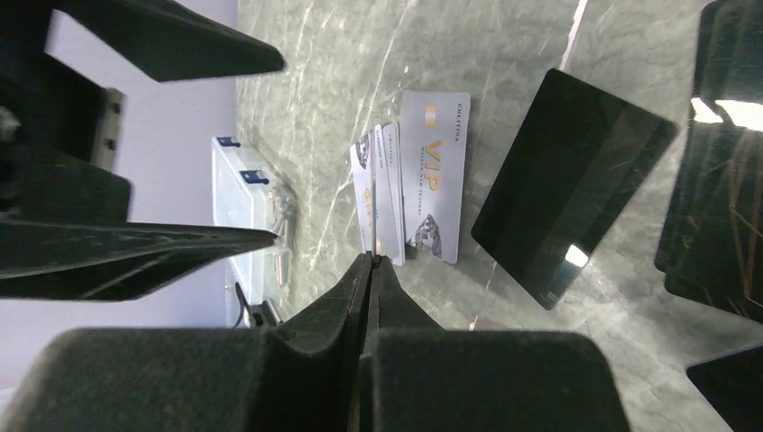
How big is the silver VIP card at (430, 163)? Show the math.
Actual span: about 8.6 cm
Edges: (423, 250), (436, 93)
Span in the image = sqrt((436 - 423)^2 + (250 - 93)^2) = 158 px
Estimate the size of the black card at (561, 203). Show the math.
Actual span: about 8.4 cm
Edges: (521, 285), (614, 96)
Span in the image = sqrt((614 - 521)^2 + (285 - 96)^2) = 211 px
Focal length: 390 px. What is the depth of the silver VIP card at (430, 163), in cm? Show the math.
Distance from the camera = focal length * actual span / span in the image = 390 * 8.6 / 158 = 21.2 cm
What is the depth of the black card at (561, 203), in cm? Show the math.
Distance from the camera = focal length * actual span / span in the image = 390 * 8.4 / 211 = 15.5 cm
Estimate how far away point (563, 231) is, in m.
0.155
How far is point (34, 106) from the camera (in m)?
0.164
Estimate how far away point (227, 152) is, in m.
0.465
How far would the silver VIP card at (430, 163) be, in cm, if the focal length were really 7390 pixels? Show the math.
Distance from the camera = focal length * actual span / span in the image = 7390 * 8.6 / 158 = 402.2 cm
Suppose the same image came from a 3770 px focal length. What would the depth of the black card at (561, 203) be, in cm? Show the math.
Distance from the camera = focal length * actual span / span in the image = 3770 * 8.4 / 211 = 150.1 cm
